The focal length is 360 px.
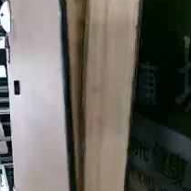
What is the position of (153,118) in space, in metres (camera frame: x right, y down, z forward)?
(0.033, 0.013, 0.198)

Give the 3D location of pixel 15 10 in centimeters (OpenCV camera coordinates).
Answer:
(-30.0, -32.2, 138.8)

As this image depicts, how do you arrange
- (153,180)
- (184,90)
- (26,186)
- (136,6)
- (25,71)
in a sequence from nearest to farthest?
1. (136,6)
2. (184,90)
3. (153,180)
4. (25,71)
5. (26,186)

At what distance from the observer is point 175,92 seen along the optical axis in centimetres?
17.2

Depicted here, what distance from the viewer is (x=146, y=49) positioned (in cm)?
20.0

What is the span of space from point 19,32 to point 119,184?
1239mm

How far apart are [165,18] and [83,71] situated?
0.101 meters

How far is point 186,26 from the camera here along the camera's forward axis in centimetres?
15.8

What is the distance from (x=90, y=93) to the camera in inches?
3.48

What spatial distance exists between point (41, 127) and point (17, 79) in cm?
62.8

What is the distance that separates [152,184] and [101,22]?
142 mm

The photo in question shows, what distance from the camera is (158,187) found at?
197mm

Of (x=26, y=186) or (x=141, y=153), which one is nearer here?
(x=141, y=153)

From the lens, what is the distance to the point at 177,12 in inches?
6.47

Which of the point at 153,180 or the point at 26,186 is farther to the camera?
the point at 26,186

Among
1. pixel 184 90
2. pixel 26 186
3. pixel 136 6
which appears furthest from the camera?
pixel 26 186

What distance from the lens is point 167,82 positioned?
0.589 ft

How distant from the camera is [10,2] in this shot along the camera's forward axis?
1.586 m

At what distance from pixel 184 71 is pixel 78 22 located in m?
0.089

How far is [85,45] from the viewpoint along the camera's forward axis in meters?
0.086

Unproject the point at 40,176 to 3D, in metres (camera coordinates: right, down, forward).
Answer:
(-0.143, 0.216, 0.962)

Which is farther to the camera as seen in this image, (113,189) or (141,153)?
(141,153)
